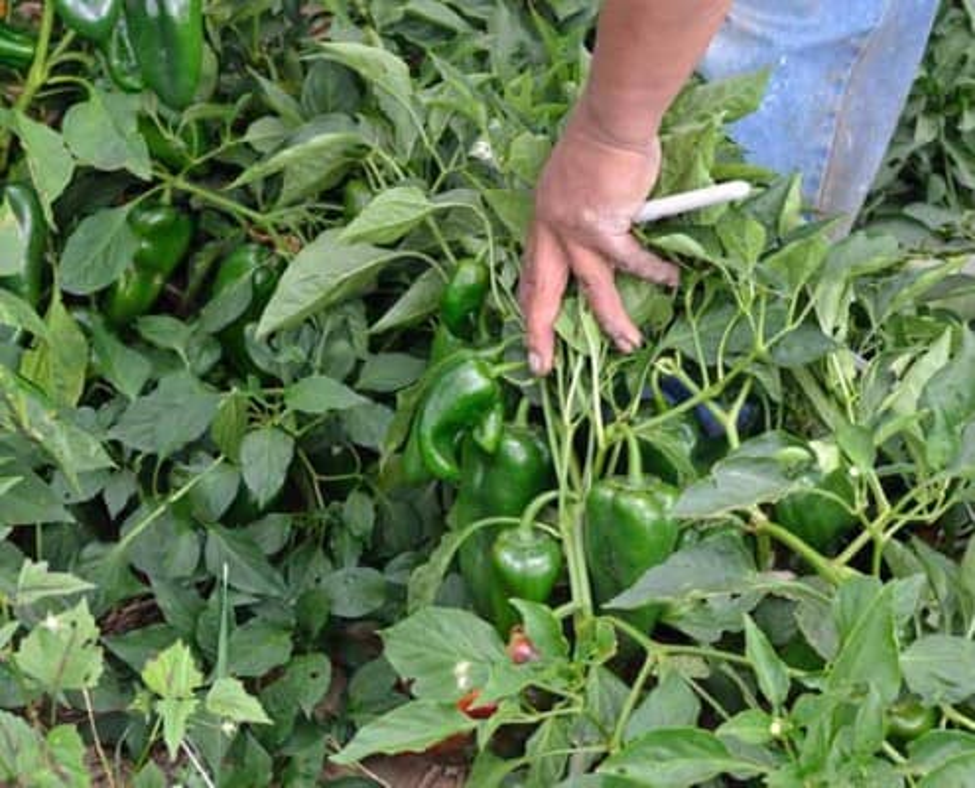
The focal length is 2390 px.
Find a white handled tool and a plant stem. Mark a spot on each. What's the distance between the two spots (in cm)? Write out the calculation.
White handled tool: pixel (692, 201), depth ≈ 159.3 cm
Plant stem: pixel (804, 550), depth ≈ 152.5 cm
Gap across the image ≈ 23.7 cm
Depth gap = 159.3 - 152.5 = 6.8 cm
Total distance = √(gap across the image² + depth gap²) = √(23.7² + 6.8²) = 24.7 cm
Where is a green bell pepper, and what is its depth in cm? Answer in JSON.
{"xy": [497, 499], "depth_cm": 162.3}
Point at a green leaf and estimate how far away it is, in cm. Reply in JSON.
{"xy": [322, 280], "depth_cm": 169.6}
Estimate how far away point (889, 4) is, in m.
1.830
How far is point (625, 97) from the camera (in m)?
1.513
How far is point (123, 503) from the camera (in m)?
1.743
